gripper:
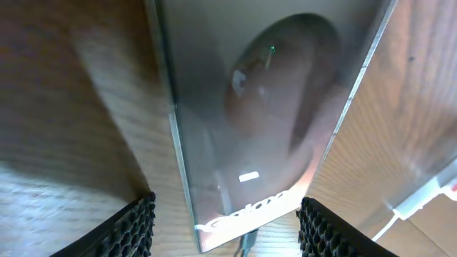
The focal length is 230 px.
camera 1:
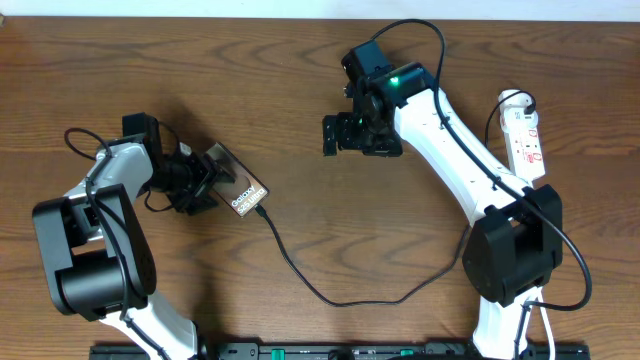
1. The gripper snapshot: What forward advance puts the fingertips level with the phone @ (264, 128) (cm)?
1.3
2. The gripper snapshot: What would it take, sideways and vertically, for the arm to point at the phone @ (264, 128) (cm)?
right by 1.5, up by 3.1
